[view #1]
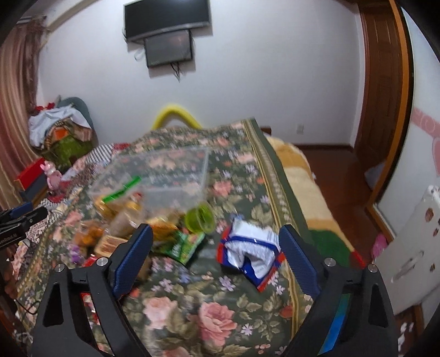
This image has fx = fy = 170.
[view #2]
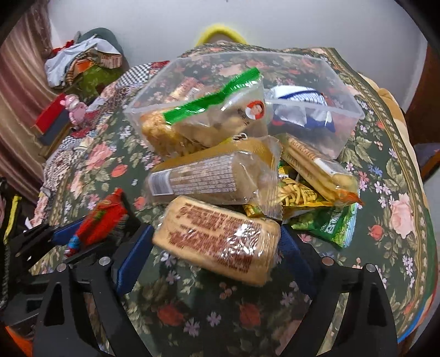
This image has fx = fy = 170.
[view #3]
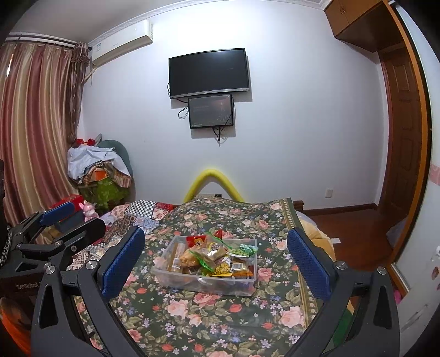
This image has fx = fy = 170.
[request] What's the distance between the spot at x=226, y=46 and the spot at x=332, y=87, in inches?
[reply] I get 43.9 inches.
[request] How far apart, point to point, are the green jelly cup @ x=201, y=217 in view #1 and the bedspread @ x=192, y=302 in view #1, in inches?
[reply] Approximately 5.1 inches.
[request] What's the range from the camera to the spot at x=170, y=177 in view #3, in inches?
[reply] Roughly 67.9 inches.
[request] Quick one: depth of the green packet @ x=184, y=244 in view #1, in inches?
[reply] The camera is 9.2 inches from the green packet @ x=184, y=244 in view #1.
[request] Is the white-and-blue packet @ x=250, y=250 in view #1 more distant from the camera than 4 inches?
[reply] yes
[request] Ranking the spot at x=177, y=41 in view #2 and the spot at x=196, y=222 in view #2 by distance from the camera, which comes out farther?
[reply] I'd go with the spot at x=177, y=41 in view #2.
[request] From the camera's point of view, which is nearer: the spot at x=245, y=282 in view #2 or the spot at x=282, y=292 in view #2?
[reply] The spot at x=245, y=282 in view #2 sits closer.
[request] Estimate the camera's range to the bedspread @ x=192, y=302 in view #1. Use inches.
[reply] 6.6 inches or so.
